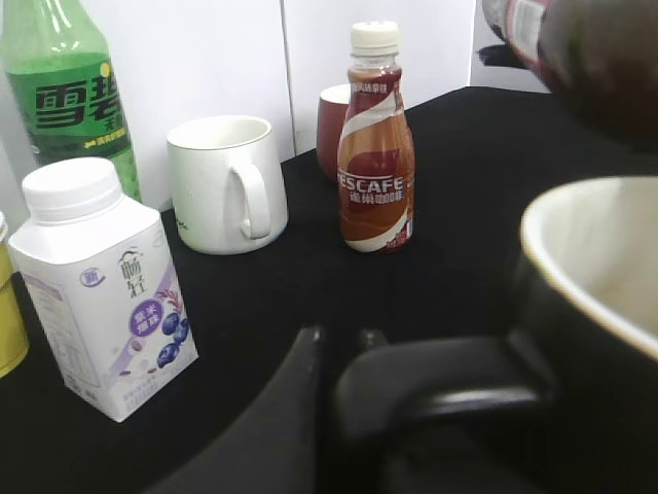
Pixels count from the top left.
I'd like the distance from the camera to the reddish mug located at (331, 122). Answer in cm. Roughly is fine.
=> About 48 cm from the camera.
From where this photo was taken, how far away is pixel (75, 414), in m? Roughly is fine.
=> 0.26 m.
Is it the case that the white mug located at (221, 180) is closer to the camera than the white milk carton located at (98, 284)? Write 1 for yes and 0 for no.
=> 0
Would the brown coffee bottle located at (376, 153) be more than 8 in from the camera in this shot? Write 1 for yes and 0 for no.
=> 1
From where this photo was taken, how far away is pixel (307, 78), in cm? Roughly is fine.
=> Maybe 56 cm.
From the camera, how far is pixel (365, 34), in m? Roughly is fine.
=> Pixel (365, 34) sits about 0.32 m away.
